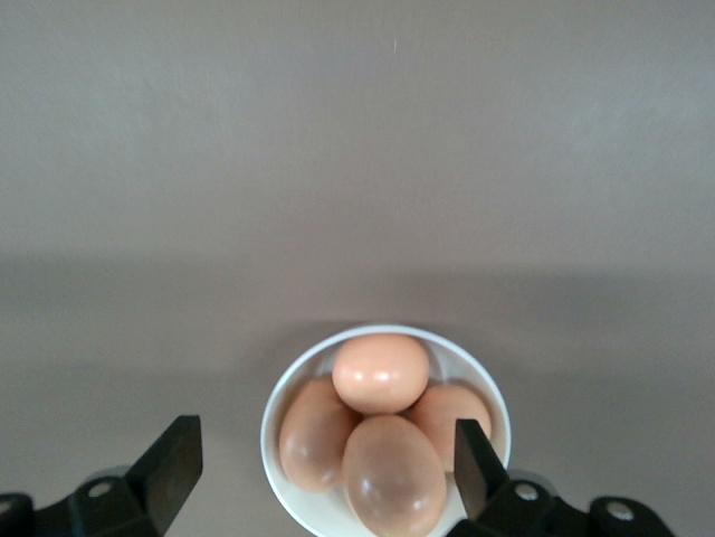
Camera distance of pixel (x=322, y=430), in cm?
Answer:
20.6 cm
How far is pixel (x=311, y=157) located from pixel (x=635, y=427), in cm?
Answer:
24.6 cm
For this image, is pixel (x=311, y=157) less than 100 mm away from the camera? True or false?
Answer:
False
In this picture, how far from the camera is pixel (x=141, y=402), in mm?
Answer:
253 mm
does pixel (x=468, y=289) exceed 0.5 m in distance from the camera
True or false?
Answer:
False
